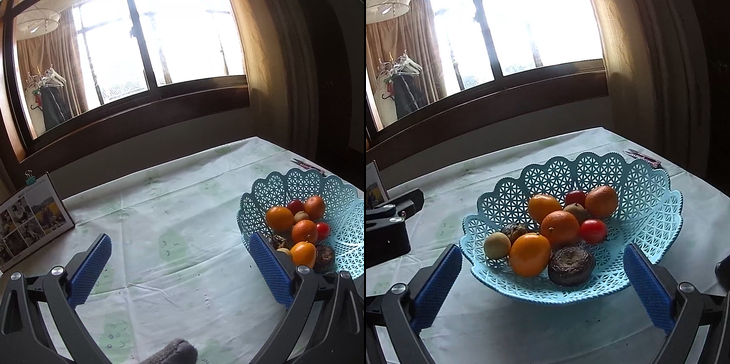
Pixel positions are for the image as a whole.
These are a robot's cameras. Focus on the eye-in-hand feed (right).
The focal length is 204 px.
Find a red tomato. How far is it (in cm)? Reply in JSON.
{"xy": [592, 231], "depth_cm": 19.0}
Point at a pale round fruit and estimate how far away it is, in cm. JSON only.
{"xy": [496, 245], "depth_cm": 17.6}
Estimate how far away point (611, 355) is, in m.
0.105
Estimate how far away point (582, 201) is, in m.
0.242
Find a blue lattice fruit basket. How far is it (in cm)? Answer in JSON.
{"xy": [651, 204], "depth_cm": 19.0}
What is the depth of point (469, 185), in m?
0.418
